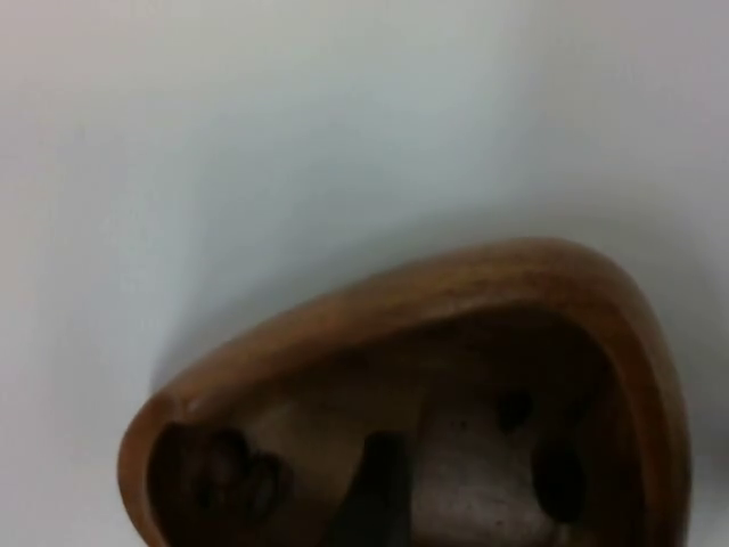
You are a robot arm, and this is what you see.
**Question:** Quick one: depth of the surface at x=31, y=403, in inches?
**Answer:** 5.6

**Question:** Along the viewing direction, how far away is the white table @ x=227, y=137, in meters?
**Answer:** 0.129

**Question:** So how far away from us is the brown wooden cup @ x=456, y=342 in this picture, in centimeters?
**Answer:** 11.7

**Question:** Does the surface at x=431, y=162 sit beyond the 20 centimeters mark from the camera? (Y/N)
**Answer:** N

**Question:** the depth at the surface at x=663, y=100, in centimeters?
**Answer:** 11.8

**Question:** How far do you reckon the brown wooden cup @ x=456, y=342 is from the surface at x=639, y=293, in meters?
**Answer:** 0.033

